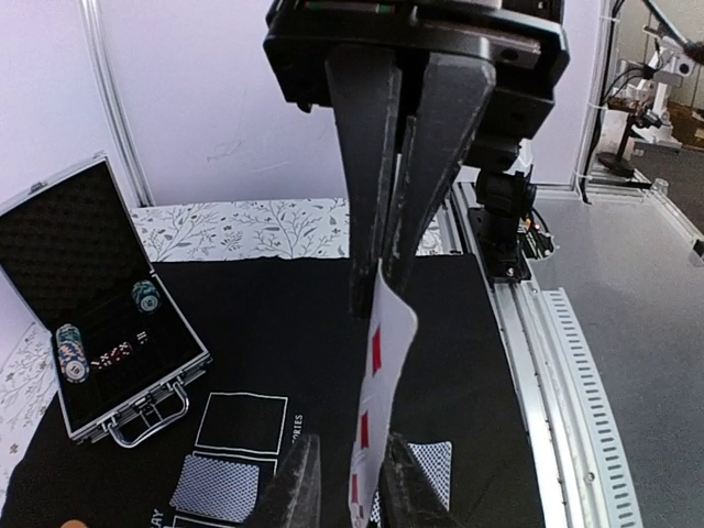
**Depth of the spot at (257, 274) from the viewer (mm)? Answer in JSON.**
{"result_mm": 565}

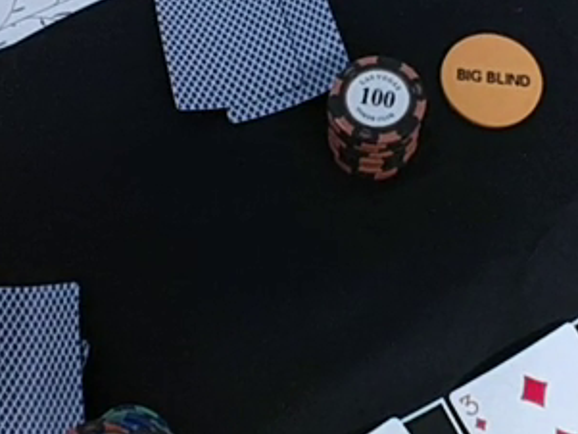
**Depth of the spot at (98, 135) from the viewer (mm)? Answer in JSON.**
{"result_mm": 304}

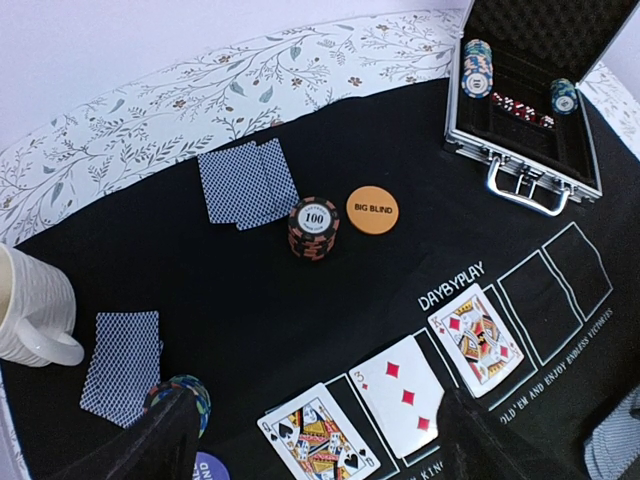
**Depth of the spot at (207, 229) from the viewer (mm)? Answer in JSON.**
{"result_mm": 296}

